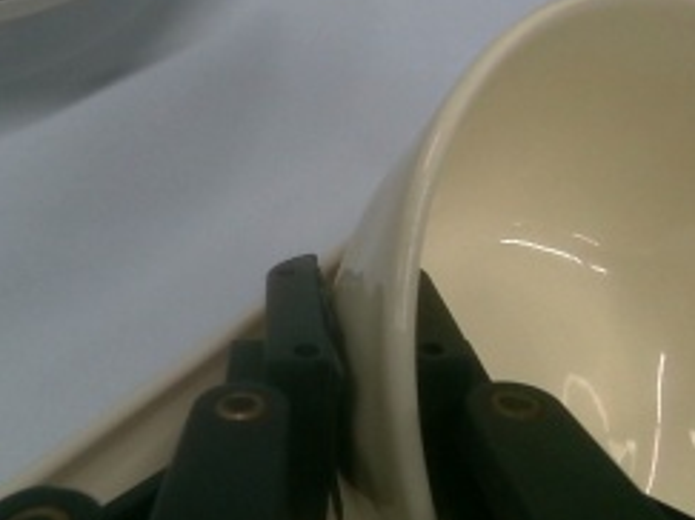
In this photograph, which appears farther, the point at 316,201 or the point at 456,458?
the point at 316,201

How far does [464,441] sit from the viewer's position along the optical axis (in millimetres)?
67

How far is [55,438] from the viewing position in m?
0.103

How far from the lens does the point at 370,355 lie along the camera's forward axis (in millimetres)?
76

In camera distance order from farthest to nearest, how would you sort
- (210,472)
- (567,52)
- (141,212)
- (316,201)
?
(316,201), (141,212), (567,52), (210,472)

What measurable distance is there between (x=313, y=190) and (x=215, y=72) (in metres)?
0.035

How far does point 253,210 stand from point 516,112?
0.058 metres

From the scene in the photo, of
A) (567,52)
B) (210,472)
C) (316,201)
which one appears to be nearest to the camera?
(210,472)

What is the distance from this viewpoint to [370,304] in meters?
0.079

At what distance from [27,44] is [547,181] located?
109 millimetres

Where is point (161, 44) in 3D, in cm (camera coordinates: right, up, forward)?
(-4.2, 4.9, 13.7)

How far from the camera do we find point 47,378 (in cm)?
10.6

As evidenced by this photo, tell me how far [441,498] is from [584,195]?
0.078 meters

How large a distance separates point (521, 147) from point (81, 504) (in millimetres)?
92

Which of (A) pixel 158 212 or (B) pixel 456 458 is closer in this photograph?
(B) pixel 456 458

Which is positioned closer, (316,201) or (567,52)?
(567,52)

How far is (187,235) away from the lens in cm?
12.6

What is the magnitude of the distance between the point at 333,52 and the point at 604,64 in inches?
2.94

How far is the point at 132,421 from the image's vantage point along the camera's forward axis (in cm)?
10.2

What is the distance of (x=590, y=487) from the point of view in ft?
0.187

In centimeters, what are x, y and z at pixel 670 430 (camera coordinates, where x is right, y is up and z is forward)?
(6.4, -3.4, 12.9)

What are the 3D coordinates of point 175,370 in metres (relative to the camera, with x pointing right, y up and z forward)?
(-0.031, -0.020, 0.108)

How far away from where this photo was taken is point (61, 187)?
0.385 feet
